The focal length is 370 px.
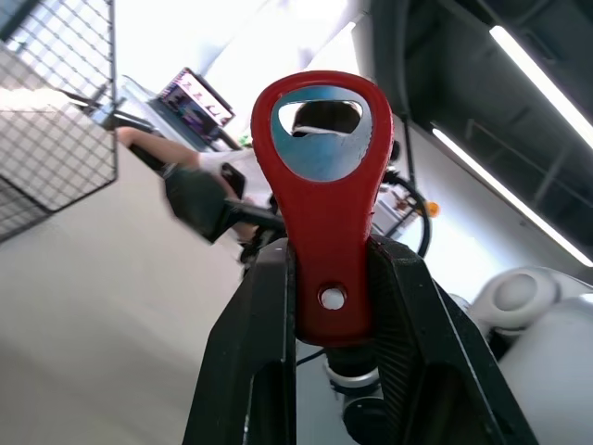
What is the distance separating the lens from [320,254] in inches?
3.33

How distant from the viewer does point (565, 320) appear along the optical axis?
0.233 meters

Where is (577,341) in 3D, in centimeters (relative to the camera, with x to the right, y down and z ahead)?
(17.3, 7.2, 22.1)

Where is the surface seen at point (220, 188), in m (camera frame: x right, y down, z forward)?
(-0.040, -0.019, 0.199)

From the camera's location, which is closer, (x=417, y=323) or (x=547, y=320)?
(x=417, y=323)

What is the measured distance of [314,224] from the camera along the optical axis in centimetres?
8.6

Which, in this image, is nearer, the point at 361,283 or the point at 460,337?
the point at 460,337

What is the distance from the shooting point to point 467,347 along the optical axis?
0.061 m

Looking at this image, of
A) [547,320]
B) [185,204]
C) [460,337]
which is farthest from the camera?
[547,320]

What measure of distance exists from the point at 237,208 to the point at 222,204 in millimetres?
11

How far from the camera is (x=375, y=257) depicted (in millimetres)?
81

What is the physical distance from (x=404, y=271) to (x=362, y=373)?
0.833 ft

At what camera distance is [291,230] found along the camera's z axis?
0.284 feet

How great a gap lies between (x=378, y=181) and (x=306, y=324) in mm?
39

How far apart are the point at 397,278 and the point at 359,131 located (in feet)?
0.146

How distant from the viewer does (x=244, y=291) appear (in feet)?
0.235

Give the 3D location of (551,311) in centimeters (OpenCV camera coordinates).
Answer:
(17.5, 6.0, 24.6)

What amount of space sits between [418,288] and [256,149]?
53 mm

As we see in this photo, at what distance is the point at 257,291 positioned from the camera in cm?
6.9

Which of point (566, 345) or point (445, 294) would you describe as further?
point (566, 345)

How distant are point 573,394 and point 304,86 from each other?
23.2cm

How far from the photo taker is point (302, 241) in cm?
8.5

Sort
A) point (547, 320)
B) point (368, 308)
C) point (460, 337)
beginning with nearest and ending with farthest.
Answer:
point (460, 337), point (368, 308), point (547, 320)
